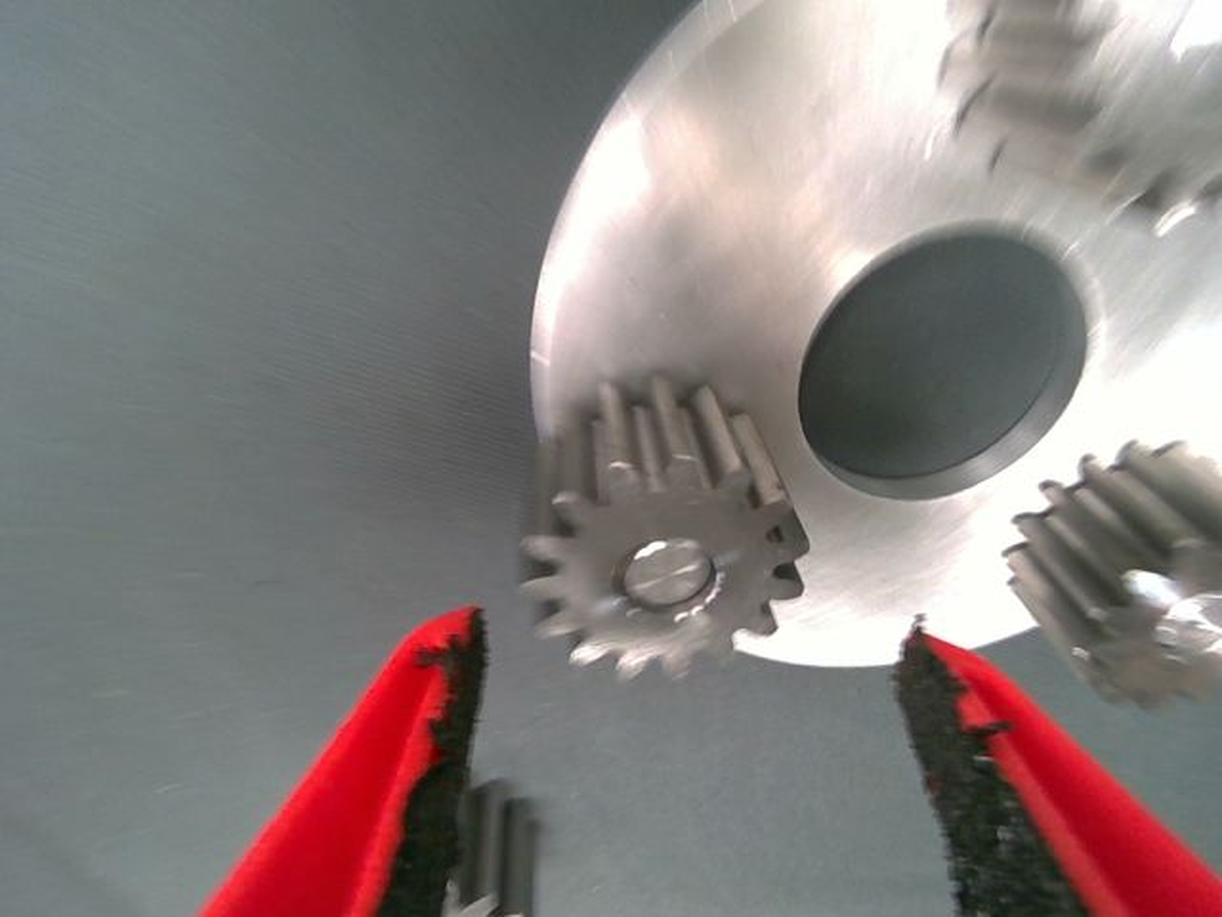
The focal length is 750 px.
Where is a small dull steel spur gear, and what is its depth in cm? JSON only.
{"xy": [669, 539], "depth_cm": 10.5}
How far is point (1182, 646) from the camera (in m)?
0.127
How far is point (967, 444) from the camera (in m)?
0.146
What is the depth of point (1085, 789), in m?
0.063
